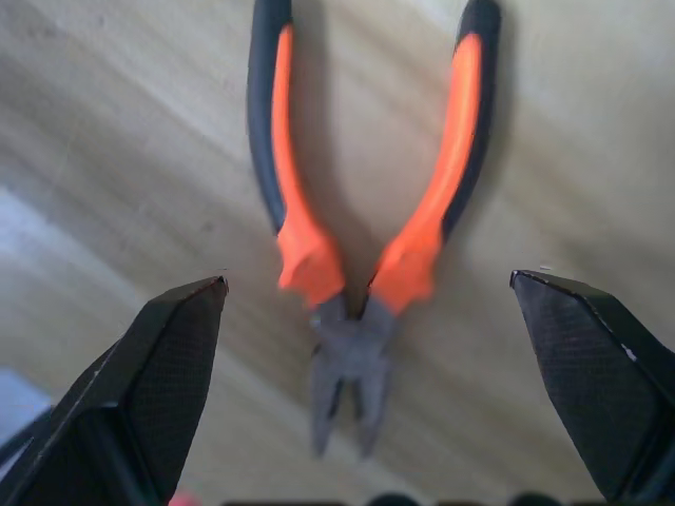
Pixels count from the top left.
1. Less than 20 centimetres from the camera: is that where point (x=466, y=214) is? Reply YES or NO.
YES
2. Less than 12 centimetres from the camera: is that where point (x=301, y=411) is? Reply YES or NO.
NO
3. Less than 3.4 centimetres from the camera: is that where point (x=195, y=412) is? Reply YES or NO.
NO
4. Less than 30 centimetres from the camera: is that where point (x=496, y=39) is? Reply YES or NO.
YES
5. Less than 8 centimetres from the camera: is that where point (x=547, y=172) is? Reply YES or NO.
NO
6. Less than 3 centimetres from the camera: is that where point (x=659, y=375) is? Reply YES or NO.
NO
